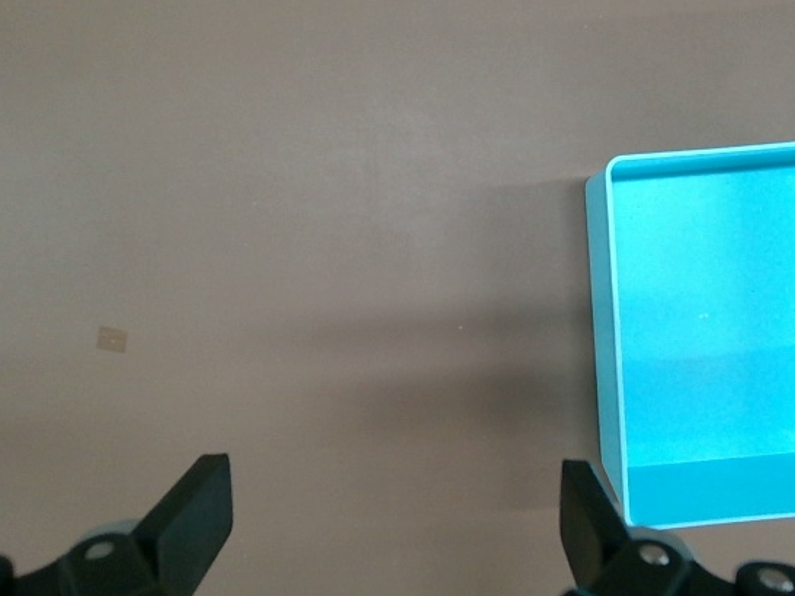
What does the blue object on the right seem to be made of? It seems to be made of plastic.
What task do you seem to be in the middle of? Possibly moving something into or out of a container
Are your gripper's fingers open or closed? The gripper's fingers are wide open.
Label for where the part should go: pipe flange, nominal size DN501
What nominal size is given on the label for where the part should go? The label gives a nominal size of DN501.
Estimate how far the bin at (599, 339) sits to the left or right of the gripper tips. right 0.170 m
